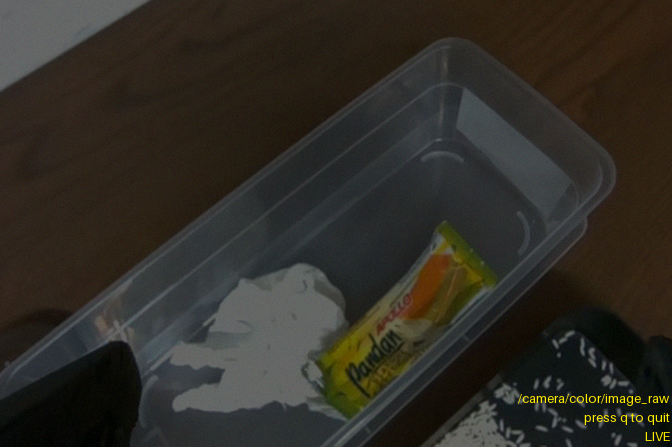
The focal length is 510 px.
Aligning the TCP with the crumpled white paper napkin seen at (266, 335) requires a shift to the left.
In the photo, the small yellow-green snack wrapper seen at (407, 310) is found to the right of the gripper.
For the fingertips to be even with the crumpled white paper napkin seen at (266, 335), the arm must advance 7.1 inches.
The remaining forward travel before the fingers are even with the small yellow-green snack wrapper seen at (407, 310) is 7.7 inches.
